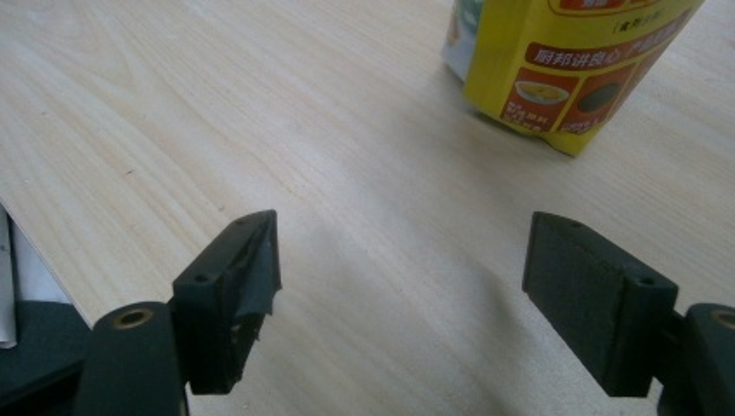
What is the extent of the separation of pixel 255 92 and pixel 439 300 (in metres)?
0.111

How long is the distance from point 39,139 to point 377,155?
135 millimetres

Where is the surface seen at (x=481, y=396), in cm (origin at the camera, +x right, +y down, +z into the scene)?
(3.1, 5.0, 10.0)

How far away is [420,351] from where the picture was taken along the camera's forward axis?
4.19 inches

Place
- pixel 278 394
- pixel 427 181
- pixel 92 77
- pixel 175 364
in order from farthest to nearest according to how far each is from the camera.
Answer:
pixel 92 77, pixel 427 181, pixel 278 394, pixel 175 364

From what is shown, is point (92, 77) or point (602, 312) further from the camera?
point (92, 77)

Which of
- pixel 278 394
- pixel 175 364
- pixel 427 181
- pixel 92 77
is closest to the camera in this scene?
pixel 175 364

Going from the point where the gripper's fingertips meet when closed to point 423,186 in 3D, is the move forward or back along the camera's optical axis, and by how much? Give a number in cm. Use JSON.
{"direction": "forward", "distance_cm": 2.1}

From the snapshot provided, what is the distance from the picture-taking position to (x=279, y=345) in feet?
0.354

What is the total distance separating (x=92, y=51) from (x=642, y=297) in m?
0.221

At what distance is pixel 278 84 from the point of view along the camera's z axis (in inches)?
6.21

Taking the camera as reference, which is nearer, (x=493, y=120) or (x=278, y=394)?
(x=278, y=394)

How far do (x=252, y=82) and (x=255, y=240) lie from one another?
0.103 meters

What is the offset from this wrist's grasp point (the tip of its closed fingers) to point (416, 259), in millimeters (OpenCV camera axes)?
(7, 8, 8)

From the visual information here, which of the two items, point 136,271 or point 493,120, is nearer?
point 136,271

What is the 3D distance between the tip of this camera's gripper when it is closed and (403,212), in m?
0.018

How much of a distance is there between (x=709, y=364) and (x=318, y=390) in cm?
8.3

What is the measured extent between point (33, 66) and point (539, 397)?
0.237 m

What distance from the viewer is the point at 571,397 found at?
100 millimetres

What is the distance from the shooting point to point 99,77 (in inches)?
6.42

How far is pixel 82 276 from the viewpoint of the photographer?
0.120 metres

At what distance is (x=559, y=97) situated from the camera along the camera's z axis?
0.111 meters

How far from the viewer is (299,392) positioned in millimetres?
102

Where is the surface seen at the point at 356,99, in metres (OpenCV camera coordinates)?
(-0.004, -0.045, 0.153)

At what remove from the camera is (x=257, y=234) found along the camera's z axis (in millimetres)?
81

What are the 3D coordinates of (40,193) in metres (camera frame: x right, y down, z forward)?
(-0.119, -0.006, 0.136)

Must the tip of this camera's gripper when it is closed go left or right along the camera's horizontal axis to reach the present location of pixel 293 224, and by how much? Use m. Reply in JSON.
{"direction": "left", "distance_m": 0.033}
